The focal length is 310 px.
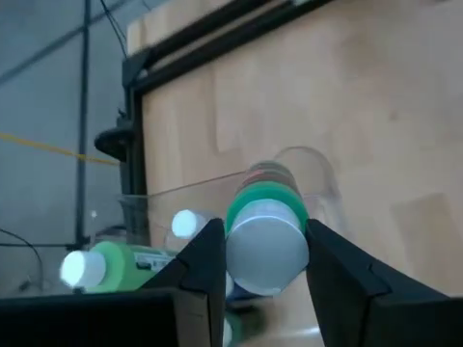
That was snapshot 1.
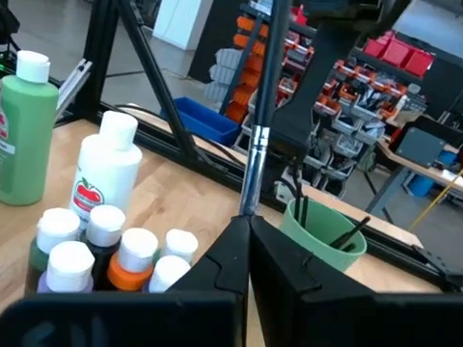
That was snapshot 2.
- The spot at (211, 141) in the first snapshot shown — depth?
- 426 millimeters
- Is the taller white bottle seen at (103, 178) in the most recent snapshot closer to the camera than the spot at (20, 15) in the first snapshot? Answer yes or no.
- yes
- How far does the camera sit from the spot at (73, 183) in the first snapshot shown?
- 1835 millimeters
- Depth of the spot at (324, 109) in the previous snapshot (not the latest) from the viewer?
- 362 millimeters
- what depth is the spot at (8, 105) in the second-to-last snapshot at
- 2461 millimeters
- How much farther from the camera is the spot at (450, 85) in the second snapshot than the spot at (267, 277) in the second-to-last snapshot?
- 3851 millimeters
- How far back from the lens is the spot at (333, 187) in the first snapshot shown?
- 333 millimeters
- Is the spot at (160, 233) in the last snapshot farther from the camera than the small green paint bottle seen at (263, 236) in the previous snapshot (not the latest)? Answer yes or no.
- yes
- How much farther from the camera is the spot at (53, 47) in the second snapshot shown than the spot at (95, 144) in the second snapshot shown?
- 2667 millimeters
